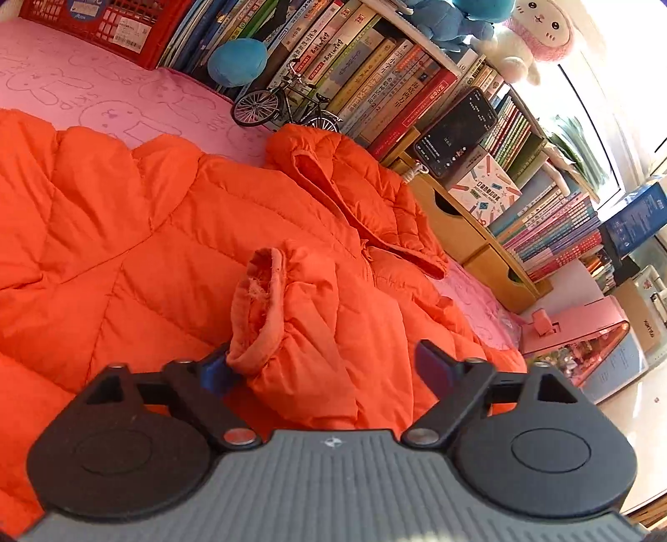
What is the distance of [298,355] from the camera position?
10.6 centimetres

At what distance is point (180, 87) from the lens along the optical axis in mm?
318

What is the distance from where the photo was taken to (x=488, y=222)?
0.50 metres

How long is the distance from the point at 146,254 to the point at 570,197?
675 millimetres

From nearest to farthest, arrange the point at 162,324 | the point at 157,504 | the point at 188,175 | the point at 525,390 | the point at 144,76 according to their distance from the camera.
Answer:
the point at 157,504 → the point at 525,390 → the point at 162,324 → the point at 188,175 → the point at 144,76

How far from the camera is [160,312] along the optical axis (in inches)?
5.08

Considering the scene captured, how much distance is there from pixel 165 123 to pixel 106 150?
0.483ft

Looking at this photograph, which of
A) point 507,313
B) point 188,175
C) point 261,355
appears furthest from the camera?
point 507,313

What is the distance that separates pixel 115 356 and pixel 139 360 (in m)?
0.01

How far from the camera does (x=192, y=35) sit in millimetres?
296

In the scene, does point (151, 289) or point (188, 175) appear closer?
point (151, 289)

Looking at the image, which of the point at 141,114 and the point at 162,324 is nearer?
the point at 162,324

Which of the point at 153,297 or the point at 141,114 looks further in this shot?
the point at 141,114

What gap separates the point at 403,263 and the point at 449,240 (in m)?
0.26

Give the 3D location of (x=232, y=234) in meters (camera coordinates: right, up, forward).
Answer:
(-0.064, 0.022, 0.188)

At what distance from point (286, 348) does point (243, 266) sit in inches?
3.46

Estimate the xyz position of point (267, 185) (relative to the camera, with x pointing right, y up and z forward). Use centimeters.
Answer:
(-5.1, 6.6, 23.3)

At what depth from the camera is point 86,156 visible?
0.13 meters

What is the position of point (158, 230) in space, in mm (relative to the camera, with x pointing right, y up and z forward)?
(-101, 23, 158)

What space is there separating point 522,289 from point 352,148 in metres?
0.49

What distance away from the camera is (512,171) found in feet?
1.65

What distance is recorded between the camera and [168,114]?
10.76 inches

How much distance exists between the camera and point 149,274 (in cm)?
13.6
